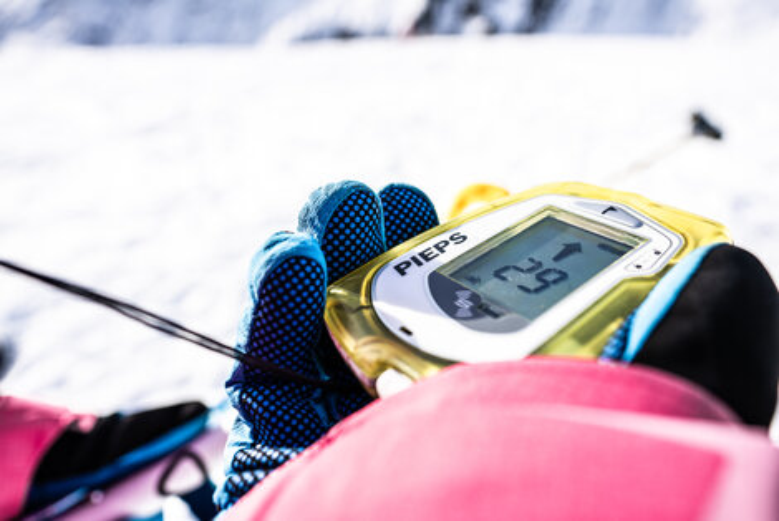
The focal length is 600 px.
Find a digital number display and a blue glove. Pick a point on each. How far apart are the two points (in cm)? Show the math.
Digital number display: pixel (537, 266), depth ≈ 17.2 cm
Blue glove: pixel (300, 324), depth ≈ 15.6 cm
Offset in the image plane ≈ 6.7 cm
Depth offset = 17.2 − 15.6 = 1.6 cm
Straight-line distance = √(offset in the image plane² + depth offset²) = √(6.7² + 1.6²) = 6.9 cm
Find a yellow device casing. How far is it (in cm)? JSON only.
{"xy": [564, 342], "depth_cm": 14.4}
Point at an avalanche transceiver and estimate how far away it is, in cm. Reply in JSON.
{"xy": [508, 282], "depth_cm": 16.8}
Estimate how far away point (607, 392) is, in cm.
10.5
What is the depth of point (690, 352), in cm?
12.1
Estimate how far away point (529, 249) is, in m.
0.180
